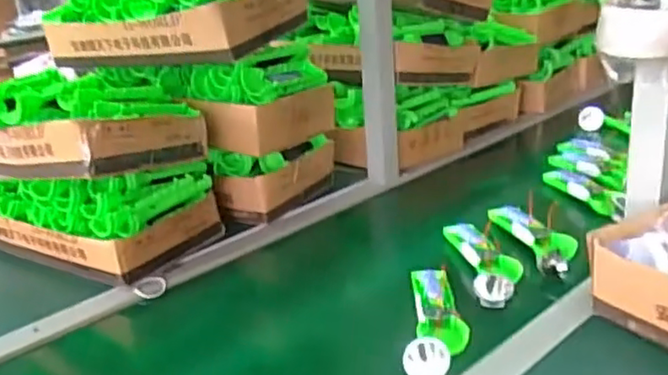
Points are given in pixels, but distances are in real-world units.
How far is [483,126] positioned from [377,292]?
458 millimetres

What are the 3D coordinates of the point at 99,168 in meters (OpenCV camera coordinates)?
(-0.308, -0.026, 0.831)

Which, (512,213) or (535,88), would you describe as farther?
(535,88)

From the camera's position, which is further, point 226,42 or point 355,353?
point 355,353

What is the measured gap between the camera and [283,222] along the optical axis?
111.6 centimetres

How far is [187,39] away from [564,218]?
2.213 ft

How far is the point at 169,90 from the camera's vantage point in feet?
3.573

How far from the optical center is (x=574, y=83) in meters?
1.634

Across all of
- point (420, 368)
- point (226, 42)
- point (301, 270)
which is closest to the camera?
point (420, 368)

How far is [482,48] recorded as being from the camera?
4.455ft

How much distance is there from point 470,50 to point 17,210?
0.899 metres

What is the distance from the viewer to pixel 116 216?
0.877 meters

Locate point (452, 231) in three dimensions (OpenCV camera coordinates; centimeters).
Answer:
(17.3, 6.5, 98.8)

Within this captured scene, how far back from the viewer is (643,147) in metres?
0.850

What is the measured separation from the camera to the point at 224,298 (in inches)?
41.35

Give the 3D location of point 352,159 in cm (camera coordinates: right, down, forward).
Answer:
(3.5, -5.4, 128.3)

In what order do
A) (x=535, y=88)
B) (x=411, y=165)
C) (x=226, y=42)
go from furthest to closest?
(x=535, y=88)
(x=411, y=165)
(x=226, y=42)

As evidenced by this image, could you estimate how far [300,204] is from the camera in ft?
3.773

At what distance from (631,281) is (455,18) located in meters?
0.783

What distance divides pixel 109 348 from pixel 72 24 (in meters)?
0.541

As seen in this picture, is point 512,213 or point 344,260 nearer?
point 512,213

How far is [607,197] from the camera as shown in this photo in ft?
3.407

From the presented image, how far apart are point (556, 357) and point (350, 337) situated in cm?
56.5
